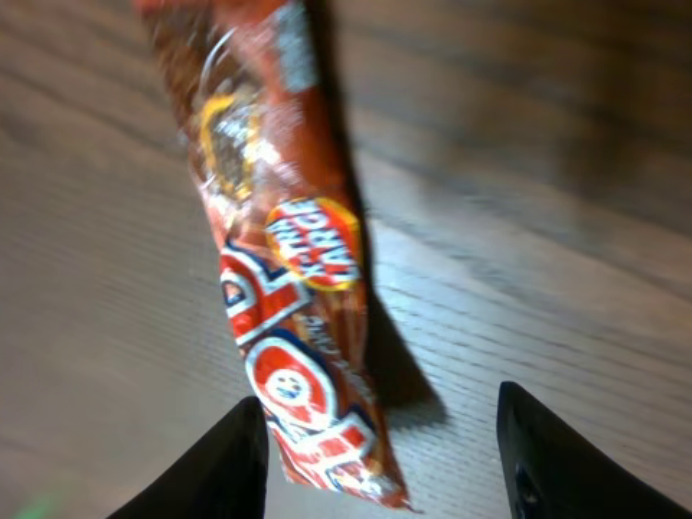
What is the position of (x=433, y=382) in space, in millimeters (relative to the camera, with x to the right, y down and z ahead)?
(30, 42, 158)

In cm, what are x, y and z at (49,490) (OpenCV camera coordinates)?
(-19.2, 15.0, 31.0)

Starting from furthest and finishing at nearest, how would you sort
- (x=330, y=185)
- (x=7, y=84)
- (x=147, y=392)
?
(x=147, y=392), (x=7, y=84), (x=330, y=185)

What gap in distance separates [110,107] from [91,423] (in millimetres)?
176

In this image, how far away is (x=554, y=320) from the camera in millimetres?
133

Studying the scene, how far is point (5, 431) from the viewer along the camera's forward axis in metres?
0.294

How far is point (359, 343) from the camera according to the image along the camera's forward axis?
14.6 cm

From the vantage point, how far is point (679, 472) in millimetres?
138

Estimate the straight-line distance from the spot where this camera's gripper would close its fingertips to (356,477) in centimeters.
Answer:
6.6

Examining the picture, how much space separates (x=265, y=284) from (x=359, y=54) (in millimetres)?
69

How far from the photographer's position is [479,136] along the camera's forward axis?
0.390ft

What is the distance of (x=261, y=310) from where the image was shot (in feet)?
0.457

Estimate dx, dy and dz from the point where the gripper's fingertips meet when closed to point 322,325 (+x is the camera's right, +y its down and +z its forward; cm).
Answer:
(-1.1, -1.5, 4.4)

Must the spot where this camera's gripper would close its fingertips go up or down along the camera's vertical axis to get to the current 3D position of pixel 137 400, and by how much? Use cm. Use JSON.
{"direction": "down", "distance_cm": 3.3}

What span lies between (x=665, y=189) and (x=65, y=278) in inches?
8.73

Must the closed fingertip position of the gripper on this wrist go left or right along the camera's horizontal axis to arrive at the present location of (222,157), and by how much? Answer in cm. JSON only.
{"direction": "left", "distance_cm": 3.7}

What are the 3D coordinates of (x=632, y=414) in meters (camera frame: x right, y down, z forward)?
(0.086, 0.047, 0.136)

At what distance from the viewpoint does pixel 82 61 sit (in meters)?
0.154

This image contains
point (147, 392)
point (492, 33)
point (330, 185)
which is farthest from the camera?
point (147, 392)

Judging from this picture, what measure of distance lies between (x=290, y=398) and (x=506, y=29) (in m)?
0.115

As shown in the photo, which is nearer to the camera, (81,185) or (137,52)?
(137,52)

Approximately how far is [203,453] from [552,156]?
0.101m

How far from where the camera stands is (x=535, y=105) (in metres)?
0.111

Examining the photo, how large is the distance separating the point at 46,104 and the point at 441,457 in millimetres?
190

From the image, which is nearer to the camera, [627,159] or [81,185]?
[627,159]

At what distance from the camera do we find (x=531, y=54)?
107 millimetres

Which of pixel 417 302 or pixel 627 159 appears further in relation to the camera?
pixel 417 302
